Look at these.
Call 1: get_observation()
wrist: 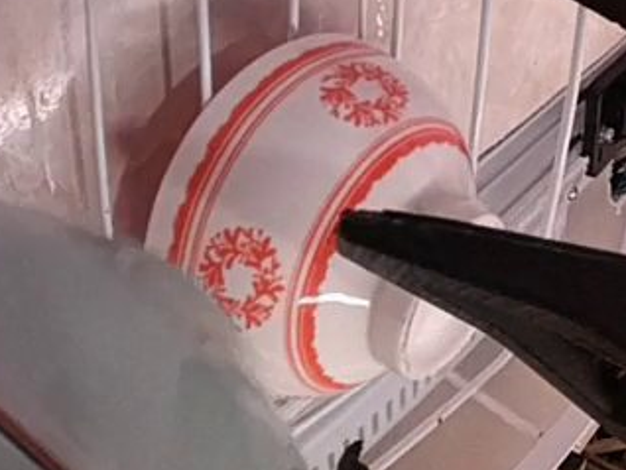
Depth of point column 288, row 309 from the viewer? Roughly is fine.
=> 16 cm.
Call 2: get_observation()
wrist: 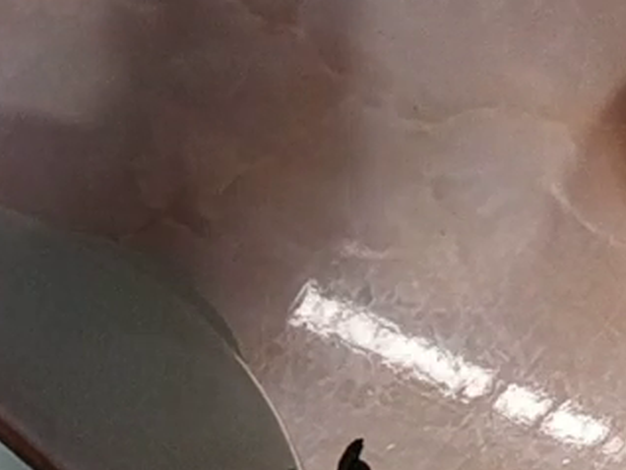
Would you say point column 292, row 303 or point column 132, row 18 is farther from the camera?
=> Point column 292, row 303.
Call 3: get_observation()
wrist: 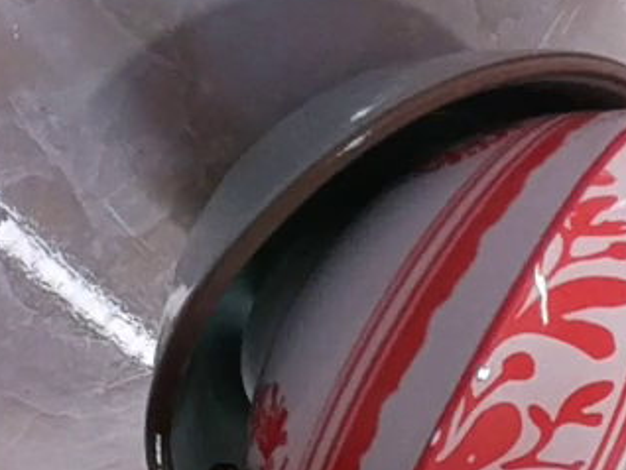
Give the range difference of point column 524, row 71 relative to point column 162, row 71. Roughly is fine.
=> -4 cm.
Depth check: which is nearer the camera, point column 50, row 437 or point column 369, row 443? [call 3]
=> Point column 369, row 443.
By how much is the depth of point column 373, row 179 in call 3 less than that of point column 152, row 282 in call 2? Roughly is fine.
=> 5 cm.
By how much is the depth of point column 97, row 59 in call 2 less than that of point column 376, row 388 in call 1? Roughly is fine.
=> 21 cm.
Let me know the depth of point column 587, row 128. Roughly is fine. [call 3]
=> 8 cm.
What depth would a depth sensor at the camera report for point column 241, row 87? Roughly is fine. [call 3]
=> 15 cm.
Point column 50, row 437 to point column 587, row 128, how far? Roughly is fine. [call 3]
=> 16 cm.
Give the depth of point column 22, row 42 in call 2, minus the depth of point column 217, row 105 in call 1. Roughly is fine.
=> -4 cm.
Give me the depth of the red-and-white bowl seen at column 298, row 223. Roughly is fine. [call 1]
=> 16 cm.
